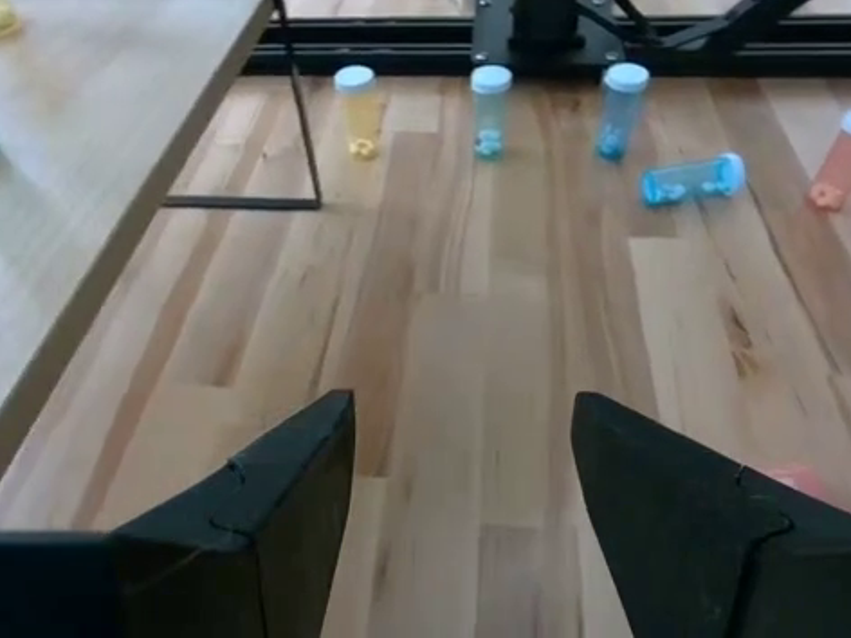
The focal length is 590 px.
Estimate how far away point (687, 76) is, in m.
0.494
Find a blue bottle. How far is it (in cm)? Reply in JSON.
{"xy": [709, 179], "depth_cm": 39.1}
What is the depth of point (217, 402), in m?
0.308
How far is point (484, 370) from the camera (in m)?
0.313
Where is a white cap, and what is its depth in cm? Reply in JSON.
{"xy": [493, 78], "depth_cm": 39.2}
